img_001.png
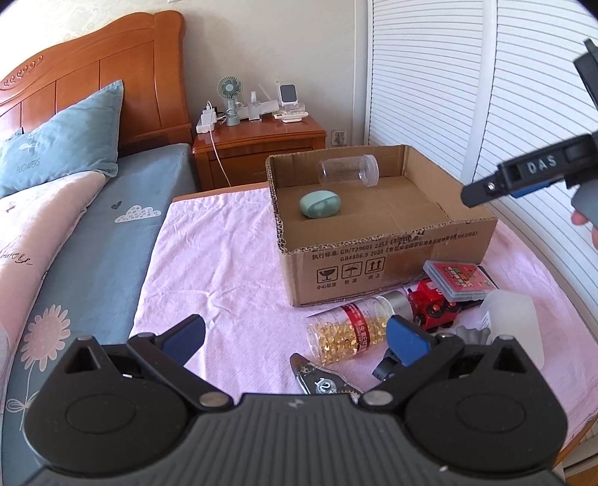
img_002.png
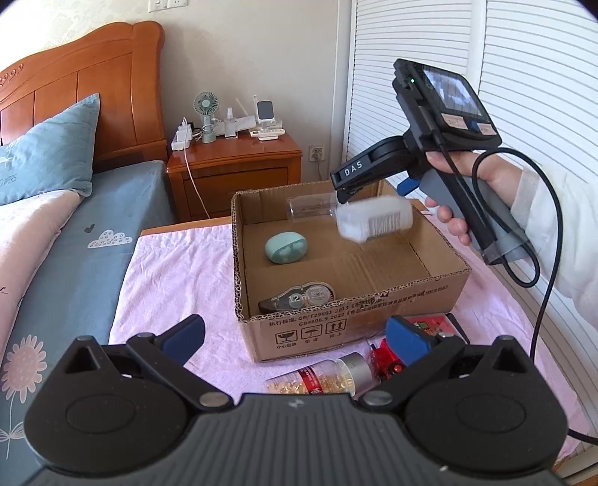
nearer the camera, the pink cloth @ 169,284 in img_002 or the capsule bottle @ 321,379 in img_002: The capsule bottle.
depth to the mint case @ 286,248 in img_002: 14 inches.
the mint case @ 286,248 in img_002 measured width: 2 inches.
